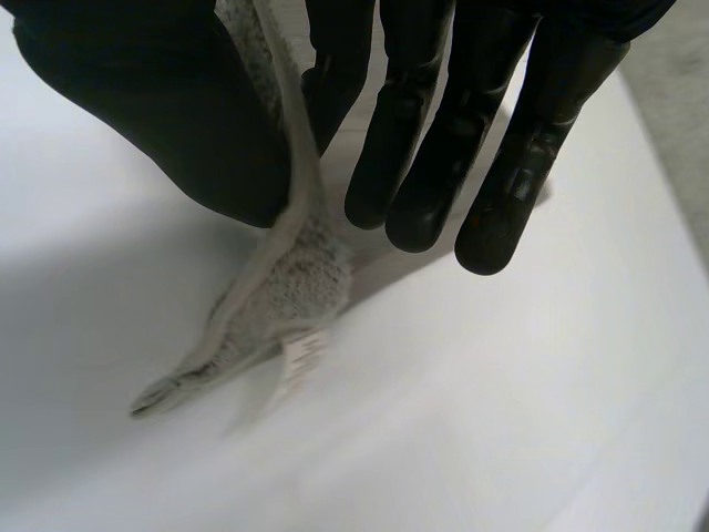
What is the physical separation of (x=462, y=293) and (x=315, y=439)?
17.0 centimetres

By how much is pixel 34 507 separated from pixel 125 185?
18.6 cm

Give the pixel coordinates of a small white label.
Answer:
[301, 355]

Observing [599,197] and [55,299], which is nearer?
[55,299]

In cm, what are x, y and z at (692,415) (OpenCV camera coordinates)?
(39.3, 17.5, 49.6)

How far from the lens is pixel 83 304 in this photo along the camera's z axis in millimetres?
253

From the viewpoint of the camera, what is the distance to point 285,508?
0.282 meters

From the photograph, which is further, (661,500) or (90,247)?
(661,500)

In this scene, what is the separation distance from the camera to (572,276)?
1.570 feet

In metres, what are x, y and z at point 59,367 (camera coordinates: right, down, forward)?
(-0.164, 0.059, 0.244)

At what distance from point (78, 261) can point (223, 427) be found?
13.3 cm

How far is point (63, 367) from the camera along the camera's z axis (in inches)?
9.64

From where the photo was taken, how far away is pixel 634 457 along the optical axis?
0.438 meters

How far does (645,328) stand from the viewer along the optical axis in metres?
0.502

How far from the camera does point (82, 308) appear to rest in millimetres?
253

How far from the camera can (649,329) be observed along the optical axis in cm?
50.5

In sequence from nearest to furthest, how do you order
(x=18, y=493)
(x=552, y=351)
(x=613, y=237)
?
(x=18, y=493) < (x=552, y=351) < (x=613, y=237)

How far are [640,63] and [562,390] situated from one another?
0.481 metres
